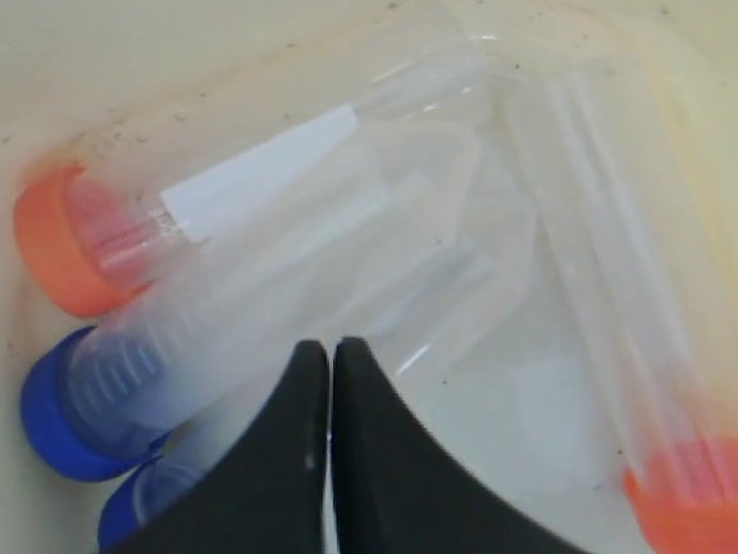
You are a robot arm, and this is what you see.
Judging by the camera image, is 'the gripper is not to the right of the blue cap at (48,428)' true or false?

False

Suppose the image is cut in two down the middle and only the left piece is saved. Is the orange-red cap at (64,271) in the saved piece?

Yes

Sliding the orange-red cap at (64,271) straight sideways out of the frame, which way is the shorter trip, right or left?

Left

